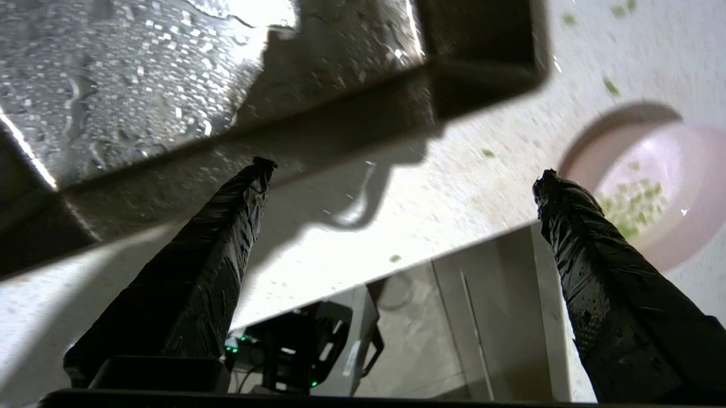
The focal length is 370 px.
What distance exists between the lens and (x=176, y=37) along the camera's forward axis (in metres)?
0.40

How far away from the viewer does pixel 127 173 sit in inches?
17.44

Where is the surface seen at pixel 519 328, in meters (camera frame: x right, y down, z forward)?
(0.196, 0.150, 0.464)

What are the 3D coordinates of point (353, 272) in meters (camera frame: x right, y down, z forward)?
(-0.009, 0.049, 0.292)

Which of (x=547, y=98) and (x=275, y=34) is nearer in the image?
(x=547, y=98)

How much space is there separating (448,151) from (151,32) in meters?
0.35

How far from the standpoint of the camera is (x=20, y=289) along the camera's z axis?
0.25m

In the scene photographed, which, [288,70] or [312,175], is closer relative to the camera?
[312,175]

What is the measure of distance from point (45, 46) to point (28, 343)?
30.4 cm

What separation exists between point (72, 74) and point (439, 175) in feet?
1.34

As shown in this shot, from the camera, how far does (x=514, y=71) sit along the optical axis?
0.27 m

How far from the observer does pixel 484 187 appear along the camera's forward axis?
284 millimetres

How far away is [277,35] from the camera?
1.345 feet

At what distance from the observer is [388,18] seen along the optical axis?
0.41 m

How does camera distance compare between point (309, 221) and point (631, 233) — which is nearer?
point (309, 221)

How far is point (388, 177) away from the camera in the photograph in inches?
10.43

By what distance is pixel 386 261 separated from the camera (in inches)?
11.59

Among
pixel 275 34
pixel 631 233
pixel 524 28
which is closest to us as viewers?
pixel 524 28

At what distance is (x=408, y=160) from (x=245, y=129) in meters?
0.26

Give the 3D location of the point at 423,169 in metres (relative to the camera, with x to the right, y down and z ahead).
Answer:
(0.043, -0.029, 0.268)

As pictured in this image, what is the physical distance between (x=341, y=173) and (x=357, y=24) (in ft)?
0.79

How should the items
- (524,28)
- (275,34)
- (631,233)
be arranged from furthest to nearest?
(275,34) > (631,233) > (524,28)

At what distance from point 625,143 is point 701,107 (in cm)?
6.8
